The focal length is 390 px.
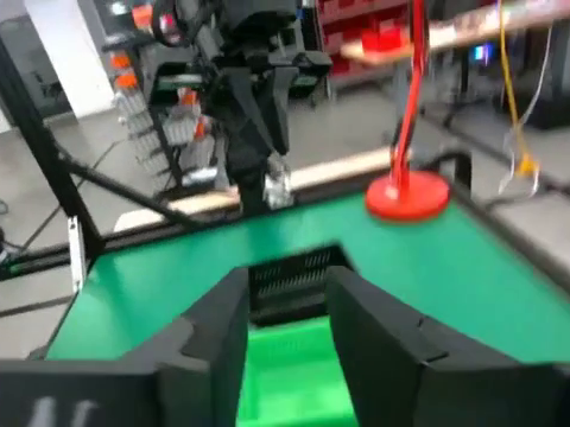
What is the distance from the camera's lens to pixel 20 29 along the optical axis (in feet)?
14.506

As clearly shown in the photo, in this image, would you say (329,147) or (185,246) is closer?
(185,246)

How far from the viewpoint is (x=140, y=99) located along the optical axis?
2.453m

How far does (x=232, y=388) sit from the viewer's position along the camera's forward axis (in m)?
0.074

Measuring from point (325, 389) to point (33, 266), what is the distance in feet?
2.294

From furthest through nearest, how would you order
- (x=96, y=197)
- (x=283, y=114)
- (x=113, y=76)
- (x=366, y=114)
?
1. (x=366, y=114)
2. (x=96, y=197)
3. (x=113, y=76)
4. (x=283, y=114)

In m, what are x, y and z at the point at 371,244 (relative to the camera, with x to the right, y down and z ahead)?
(0.141, 0.052, 0.656)

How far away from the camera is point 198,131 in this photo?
9.442 ft

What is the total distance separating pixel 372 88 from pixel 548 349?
4.335 m

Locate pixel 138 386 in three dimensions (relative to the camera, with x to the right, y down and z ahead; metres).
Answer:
(-0.014, 0.016, 0.034)

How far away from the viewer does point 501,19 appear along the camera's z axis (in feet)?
7.261

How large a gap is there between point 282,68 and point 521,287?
413mm

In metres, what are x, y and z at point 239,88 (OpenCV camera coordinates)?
(-0.040, -0.109, 0.334)

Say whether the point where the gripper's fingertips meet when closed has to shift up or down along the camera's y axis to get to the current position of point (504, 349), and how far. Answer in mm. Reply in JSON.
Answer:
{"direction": "down", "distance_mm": 131}

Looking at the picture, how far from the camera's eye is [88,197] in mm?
3186

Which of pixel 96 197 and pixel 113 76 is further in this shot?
pixel 96 197

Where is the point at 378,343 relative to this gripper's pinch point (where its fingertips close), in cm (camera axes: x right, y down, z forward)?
(1.7, 0.5, -3.5)

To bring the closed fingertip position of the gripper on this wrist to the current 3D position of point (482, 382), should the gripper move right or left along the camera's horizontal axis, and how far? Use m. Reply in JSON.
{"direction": "right", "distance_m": 0.023}

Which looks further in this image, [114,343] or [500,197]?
[500,197]

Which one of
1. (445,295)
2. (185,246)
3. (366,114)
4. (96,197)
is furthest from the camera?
(366,114)

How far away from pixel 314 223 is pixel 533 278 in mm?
349

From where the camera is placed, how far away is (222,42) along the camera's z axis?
349 millimetres

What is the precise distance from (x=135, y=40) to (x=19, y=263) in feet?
6.048

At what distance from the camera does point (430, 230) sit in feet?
2.159

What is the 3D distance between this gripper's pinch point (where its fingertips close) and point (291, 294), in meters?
0.472

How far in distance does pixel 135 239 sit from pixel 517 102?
9.980ft

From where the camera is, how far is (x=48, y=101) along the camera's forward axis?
485.1 centimetres
